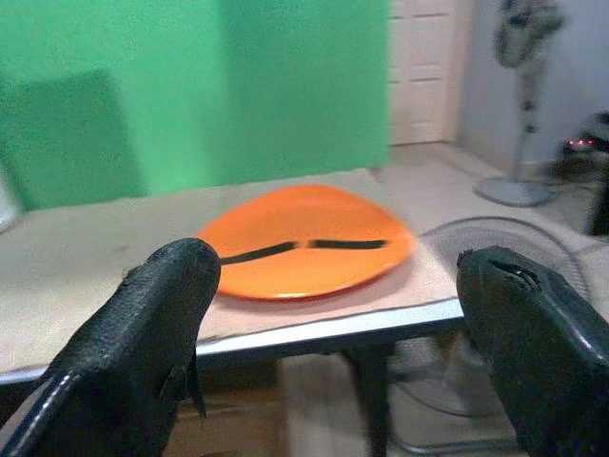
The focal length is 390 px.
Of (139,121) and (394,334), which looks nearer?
(394,334)

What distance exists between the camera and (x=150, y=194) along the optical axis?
60.0 cm

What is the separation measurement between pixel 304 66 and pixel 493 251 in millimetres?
508

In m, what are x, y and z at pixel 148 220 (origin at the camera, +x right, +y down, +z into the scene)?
(-0.209, -0.012, 0.523)

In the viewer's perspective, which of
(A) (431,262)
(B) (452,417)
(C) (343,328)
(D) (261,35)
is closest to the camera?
(C) (343,328)

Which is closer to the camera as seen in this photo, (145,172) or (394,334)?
(394,334)

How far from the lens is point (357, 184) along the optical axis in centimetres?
57.2

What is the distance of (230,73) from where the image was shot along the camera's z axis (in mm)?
535

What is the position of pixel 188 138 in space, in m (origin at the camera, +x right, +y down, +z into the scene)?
(-0.169, -0.132, 0.569)

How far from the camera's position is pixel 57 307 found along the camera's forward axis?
0.369 metres

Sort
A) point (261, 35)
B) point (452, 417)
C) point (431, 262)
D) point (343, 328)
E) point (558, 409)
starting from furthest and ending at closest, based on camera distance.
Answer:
point (452, 417) > point (261, 35) > point (431, 262) > point (343, 328) > point (558, 409)

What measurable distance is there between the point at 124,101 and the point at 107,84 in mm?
29

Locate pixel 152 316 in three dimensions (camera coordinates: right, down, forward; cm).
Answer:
(-2.6, 1.5, 6.5)

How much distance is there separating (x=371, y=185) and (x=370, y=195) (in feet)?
0.112

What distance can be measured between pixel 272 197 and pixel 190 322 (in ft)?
1.435

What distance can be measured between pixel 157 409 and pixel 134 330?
0.65 inches

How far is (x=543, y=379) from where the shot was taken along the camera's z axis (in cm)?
6.7

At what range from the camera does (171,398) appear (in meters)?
0.073

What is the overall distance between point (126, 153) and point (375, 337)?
1.497ft

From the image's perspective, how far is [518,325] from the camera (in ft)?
0.242

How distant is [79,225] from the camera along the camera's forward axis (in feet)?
1.740

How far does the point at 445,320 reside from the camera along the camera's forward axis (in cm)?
30.9

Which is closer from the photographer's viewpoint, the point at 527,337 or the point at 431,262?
the point at 527,337
